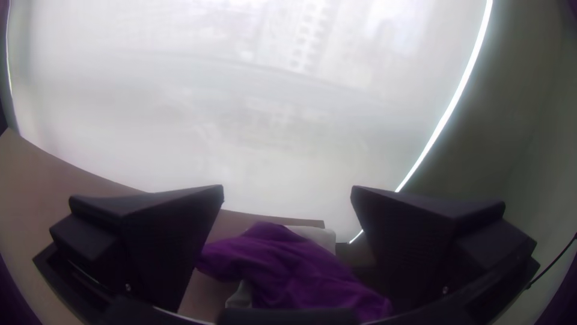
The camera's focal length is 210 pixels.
**Question:** Please give distance of the spot at <302, 44> from the spot at <396, 167>. Report lengths in centimeters.
**Answer:** Roughly 41.9 centimeters.

**Question:** How far is the spot at <258, 176> from where the picture was taken? Report lengths in centimeters.
**Answer:** Approximately 49.0 centimeters.

**Question:** In terms of depth, which comes first from the camera: the spot at <396, 167> or the spot at <158, 145>?
**Answer:** The spot at <158, 145> is closest.

**Question:** How far does the camera sit from the spot at <226, 58>? Report lengths in centimeters.
**Answer:** Roughly 34.3 centimeters.

**Question:** How far into the scene is the spot at <193, 14>, counting from the camera? Report lengths in centimeters.
**Answer:** Around 29.0 centimeters.

**Question:** Let me know the depth of the spot at <302, 44>. Report lengths in centimeters.
**Answer:** Looks like 34.2 centimeters.

**Question:** How far does the spot at <231, 57> lie from the point of view of this shot? Report lengths in centimeters.
**Answer:** Approximately 34.3 centimeters.

